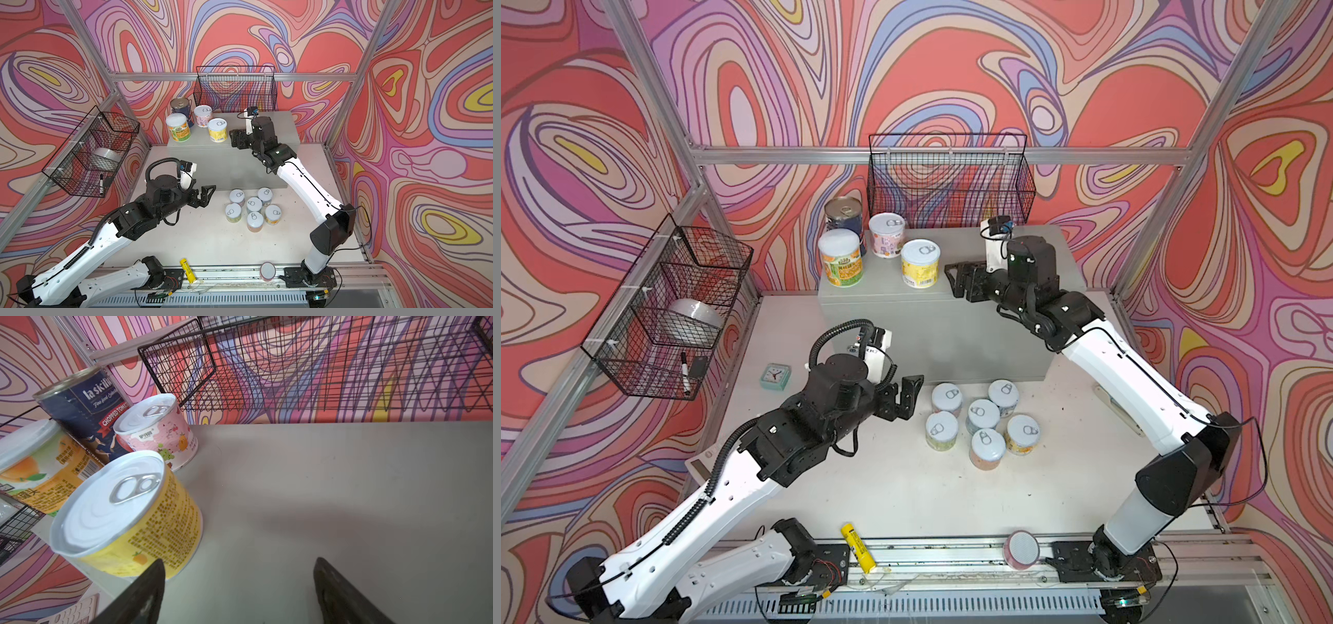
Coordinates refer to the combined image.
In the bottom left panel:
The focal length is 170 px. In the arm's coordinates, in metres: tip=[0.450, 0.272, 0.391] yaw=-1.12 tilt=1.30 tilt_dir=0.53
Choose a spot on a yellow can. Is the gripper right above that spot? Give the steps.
Yellow can: pixel (127, 519)
Where the gripper would land: (246, 583)
Offset right in the picture ≈ -0.050 m
Offset up in the picture ≈ 0.018 m
Picture right, in the arm's axes = (cos(yaw), sin(yaw)) = (cos(-1.12), sin(-1.12)) = (0.436, -0.900)
Picture up, in the arm's axes = (-sin(yaw), cos(yaw)) = (0.900, 0.436)
Move = offset right × picture right + offset up × picture up = -0.050 × (0.436, -0.900) + 0.018 × (0.900, 0.436) = (-0.006, 0.053) m
New position = tip + move = (0.450, 0.272) + (-0.006, 0.053) = (0.444, 0.325) m
Distance to move = √((-0.006)² + 0.053²) = 0.053 m
Lined up (within 0.02 m)? 0.053 ≥ 0.02, so no
